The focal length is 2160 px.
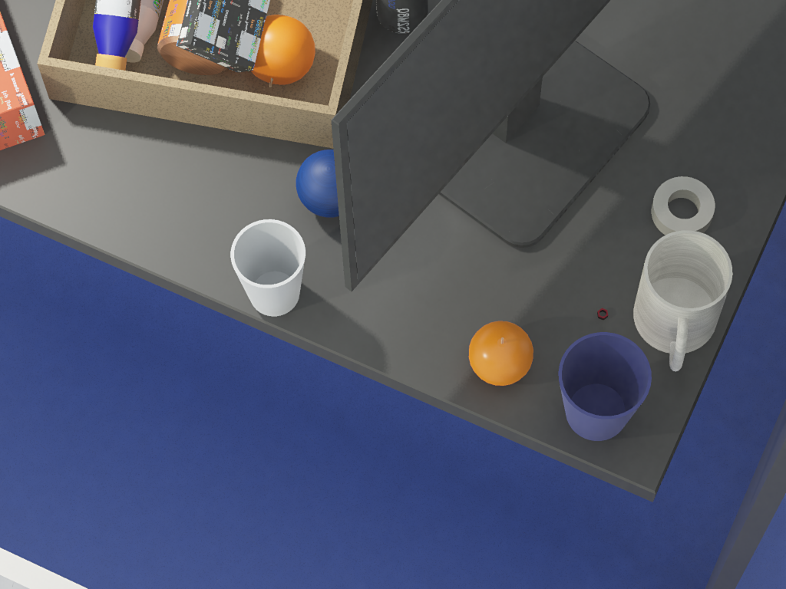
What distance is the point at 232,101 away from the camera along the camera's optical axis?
6.962 feet

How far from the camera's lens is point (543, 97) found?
218.2 centimetres

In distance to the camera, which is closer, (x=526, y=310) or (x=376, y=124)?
(x=376, y=124)

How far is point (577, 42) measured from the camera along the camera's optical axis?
2.207 metres

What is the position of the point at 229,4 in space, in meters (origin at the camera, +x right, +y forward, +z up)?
(-0.159, 2.114, 0.283)

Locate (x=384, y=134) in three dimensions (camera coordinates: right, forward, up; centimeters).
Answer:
(-0.7, 179.3, 13.3)

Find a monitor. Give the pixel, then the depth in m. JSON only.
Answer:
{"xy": [458, 107], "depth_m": 1.920}

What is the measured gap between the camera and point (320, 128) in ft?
7.015

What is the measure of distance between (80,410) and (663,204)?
39.21 inches

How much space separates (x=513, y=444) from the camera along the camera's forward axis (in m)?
2.795

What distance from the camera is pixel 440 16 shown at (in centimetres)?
172.6

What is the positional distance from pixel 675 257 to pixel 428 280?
0.791 feet

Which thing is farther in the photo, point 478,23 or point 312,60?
point 312,60

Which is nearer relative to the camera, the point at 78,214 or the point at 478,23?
the point at 478,23

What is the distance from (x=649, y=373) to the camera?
77.66 inches

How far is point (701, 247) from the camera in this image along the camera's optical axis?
2035 mm

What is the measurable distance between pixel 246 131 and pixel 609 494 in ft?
2.754

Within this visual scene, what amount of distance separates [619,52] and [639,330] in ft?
1.008
